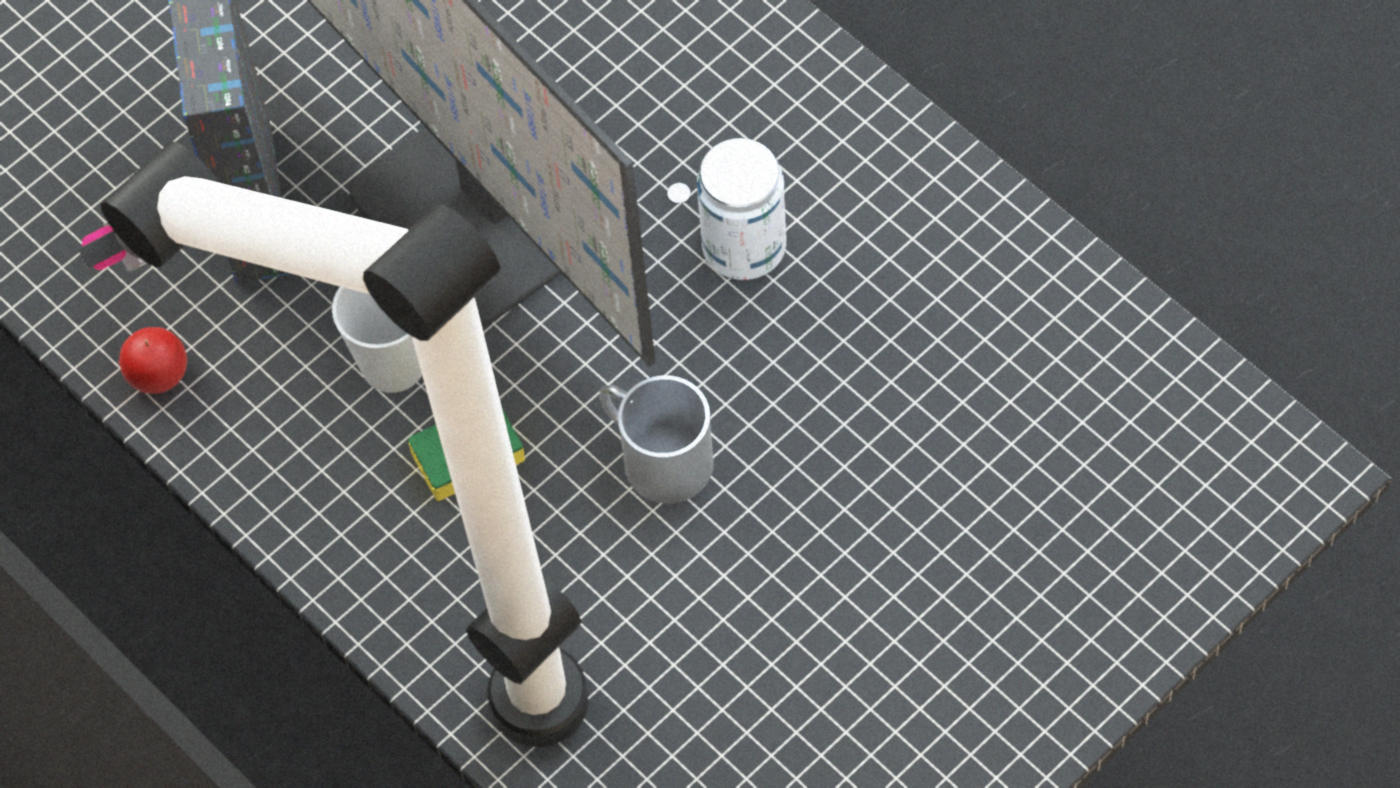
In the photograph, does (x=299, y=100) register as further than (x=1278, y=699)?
No

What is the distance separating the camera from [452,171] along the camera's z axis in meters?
3.657

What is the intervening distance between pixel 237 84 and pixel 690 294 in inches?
20.01

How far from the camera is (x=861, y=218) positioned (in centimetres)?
362.3

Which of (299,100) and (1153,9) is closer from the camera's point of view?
(299,100)

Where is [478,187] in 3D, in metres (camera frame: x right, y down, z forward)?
(-0.216, -0.201, 3.591)

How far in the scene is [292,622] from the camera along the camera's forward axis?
4266 mm

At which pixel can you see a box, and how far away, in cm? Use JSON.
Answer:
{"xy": [225, 105], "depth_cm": 335.0}

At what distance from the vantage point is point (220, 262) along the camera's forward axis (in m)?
3.631

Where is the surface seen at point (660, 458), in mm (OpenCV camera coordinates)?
(-37, 60, 3402)

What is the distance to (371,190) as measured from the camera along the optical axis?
365.1 centimetres

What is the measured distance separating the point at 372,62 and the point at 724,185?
38.1 cm

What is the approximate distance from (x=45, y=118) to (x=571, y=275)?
618 mm

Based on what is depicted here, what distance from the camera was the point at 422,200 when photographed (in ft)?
11.952

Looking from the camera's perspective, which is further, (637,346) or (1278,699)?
(1278,699)

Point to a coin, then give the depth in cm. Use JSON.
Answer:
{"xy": [678, 193], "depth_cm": 364.3}

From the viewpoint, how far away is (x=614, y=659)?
11.195 ft

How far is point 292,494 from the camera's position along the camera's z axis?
11.507 feet

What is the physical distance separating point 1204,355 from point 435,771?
1.111 m
